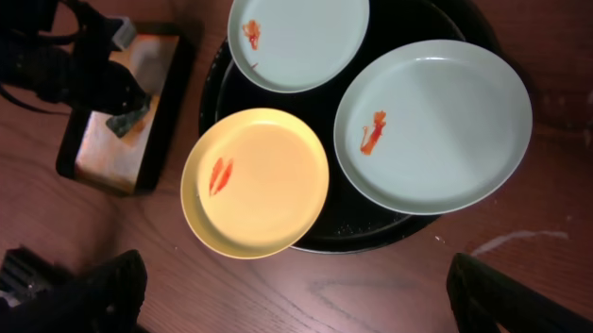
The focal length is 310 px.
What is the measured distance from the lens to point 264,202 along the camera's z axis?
37.0 centimetres

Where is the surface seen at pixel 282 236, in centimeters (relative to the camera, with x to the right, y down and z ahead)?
(-1.6, 8.0, 35.1)

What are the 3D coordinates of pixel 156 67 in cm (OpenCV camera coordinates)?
(-22.5, -15.9, 48.7)

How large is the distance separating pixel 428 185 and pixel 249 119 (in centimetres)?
22.6

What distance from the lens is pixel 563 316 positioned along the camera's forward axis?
2.39 inches

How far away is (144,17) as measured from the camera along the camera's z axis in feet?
1.754

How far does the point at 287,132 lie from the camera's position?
0.384 metres

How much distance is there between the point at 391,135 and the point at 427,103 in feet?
0.164

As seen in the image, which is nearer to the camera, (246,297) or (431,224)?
(431,224)

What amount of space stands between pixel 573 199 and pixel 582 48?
0.488 feet

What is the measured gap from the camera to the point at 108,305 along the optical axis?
7.8 cm

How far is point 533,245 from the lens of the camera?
0.289 metres

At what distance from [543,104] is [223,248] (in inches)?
14.63

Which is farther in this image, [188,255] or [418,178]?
[188,255]

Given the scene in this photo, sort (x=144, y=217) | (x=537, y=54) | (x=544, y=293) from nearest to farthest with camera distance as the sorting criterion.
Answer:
(x=544, y=293)
(x=537, y=54)
(x=144, y=217)

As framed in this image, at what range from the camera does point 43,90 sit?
32.7 centimetres

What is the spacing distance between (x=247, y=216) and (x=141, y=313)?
0.233 metres

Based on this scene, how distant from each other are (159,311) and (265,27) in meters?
0.420

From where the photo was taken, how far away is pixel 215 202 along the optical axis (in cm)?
38.6

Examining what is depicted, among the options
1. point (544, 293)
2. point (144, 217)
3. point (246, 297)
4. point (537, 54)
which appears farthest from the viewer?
point (144, 217)

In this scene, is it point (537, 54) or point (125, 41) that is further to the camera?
point (125, 41)

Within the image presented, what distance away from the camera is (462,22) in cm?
33.6

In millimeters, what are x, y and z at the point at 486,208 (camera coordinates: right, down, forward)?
(191, 43, 307)
